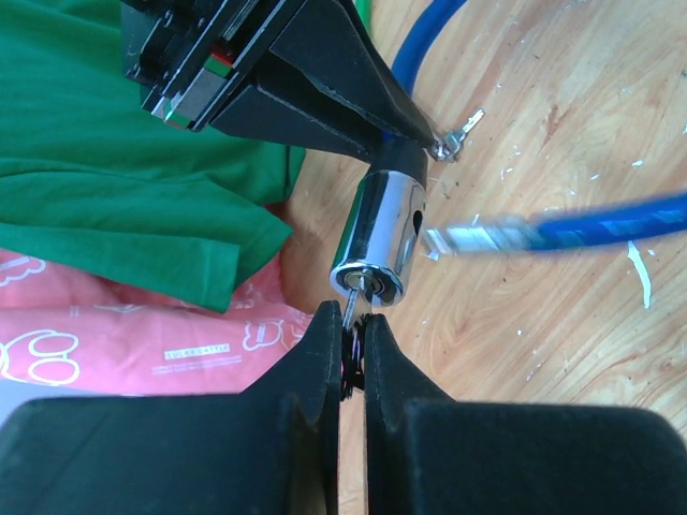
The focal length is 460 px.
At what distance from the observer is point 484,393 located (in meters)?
0.281

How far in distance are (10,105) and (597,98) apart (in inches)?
15.64

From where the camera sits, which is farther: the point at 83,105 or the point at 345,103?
the point at 83,105

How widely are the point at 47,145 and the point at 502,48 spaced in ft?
1.071

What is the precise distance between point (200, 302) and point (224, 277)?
2.6 centimetres

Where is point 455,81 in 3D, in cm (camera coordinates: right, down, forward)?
(8.1, -12.7, 33.1)

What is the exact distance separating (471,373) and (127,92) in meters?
0.384

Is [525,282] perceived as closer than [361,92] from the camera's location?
No

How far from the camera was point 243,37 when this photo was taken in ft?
0.422

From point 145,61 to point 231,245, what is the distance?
0.659 ft

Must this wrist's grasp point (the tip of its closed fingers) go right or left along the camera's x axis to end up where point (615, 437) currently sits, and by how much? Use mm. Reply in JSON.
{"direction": "right", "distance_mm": 16}

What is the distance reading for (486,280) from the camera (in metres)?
0.290

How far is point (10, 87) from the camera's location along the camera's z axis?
35.7cm

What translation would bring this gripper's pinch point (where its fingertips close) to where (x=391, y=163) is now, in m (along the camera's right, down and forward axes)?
(0.013, -0.052, 0.011)

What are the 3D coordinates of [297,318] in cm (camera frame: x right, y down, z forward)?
(-3.7, 5.0, 38.3)

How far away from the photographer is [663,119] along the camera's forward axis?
21.8cm

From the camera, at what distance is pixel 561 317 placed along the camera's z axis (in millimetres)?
248

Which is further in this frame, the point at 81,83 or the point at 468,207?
the point at 81,83

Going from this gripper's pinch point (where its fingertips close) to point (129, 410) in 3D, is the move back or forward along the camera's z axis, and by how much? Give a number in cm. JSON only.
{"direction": "back", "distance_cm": 11.5}

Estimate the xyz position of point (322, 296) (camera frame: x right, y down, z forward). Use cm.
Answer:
(-1.9, 3.7, 43.5)

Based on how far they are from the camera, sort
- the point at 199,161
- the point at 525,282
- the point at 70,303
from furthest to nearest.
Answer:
the point at 199,161 → the point at 70,303 → the point at 525,282

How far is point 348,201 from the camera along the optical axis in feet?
1.378

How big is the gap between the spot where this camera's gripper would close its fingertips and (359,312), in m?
0.019

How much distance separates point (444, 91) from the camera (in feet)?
1.111

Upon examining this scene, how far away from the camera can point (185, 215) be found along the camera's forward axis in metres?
0.352

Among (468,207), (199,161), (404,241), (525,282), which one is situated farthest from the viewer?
(199,161)

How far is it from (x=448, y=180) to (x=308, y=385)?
0.876ft
